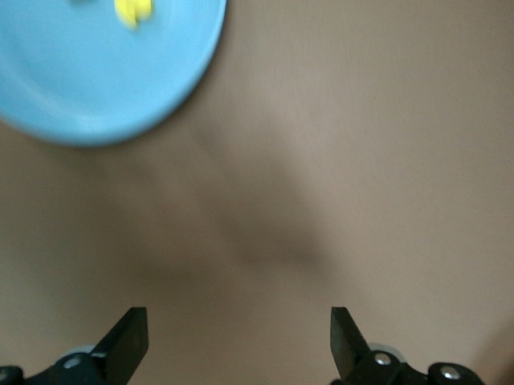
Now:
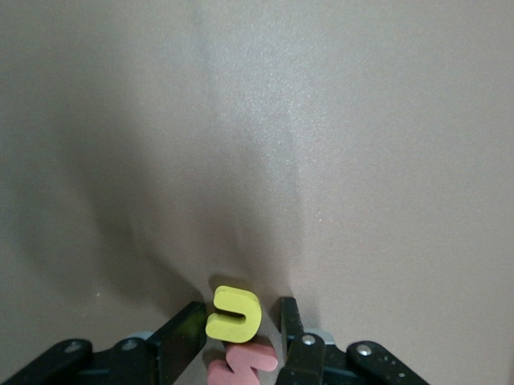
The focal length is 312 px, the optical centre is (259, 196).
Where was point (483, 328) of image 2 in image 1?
out of view
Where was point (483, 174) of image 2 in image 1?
[385, 326]
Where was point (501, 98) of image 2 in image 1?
[378, 283]
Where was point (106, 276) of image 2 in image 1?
out of view
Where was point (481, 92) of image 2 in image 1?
[364, 285]
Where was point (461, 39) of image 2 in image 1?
[338, 263]
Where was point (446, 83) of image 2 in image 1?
[339, 289]
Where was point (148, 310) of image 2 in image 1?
out of view
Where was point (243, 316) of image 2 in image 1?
out of view
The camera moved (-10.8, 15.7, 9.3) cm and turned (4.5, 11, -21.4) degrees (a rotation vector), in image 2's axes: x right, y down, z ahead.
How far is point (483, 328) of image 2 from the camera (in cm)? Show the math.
Same point in image 1: out of view, so can't triangulate
Depth by eye ≈ 16.7 cm
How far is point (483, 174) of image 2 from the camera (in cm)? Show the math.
Same point in image 1: (385, 326)
Lens distortion: small
With the camera's turn undone = (385, 326) rotated by (-4.5, -11, 21.4) degrees = (265, 376)
Disparity in x = 265 − 483 = -218 px
Pixels from centre = 265 − 259 = 6 px
Depth = (focal length × move right − pixels from centre × move ahead) ÷ disparity = (312 × (-10.8) − 6 × 9.3) ÷ (-218) = (-3369.6 − 55.8) ÷ (-218) = -3425.4 ÷ (-218) = 15.7 cm
